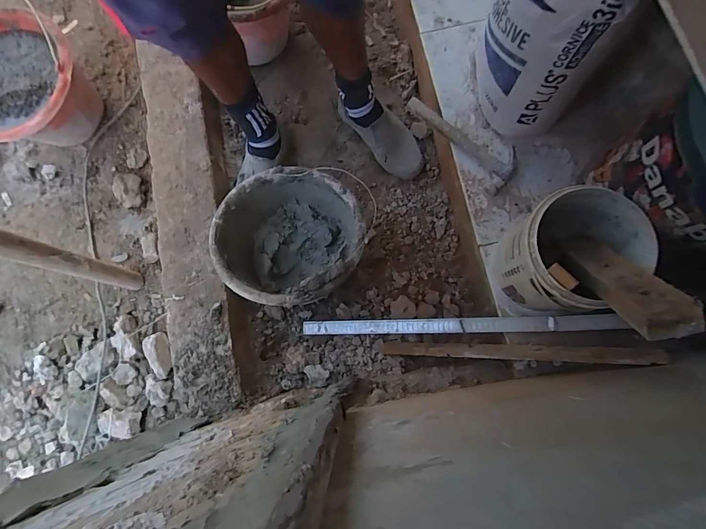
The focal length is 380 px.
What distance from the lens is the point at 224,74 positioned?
25.52 inches

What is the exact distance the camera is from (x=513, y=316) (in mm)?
714

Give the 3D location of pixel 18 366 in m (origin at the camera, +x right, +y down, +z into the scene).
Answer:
(-0.770, 0.235, 0.864)

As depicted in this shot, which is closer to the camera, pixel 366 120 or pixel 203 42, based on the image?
pixel 203 42

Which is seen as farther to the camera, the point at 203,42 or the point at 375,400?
the point at 375,400

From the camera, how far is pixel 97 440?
2.601 feet

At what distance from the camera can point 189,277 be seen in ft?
2.572

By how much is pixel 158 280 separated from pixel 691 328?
952mm

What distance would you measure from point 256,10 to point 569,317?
0.863 meters

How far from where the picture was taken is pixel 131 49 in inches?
39.73

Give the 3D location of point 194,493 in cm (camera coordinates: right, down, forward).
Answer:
(-13.6, 19.6, 32.1)

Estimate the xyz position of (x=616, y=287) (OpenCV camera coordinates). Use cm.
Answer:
(34.2, 3.0, 48.6)

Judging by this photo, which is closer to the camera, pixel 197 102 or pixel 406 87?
pixel 197 102

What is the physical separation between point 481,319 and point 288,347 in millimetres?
421

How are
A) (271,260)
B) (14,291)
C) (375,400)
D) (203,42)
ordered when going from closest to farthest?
1. (203,42)
2. (375,400)
3. (271,260)
4. (14,291)

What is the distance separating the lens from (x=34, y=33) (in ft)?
2.739

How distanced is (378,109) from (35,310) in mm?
931

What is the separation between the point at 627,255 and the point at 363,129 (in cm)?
57.4

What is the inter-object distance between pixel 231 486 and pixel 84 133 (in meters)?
0.991

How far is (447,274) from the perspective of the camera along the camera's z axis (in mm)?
871

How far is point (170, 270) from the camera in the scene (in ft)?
2.577

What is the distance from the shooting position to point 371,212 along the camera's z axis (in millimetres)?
924

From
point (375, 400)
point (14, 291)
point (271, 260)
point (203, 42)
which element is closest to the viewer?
point (203, 42)
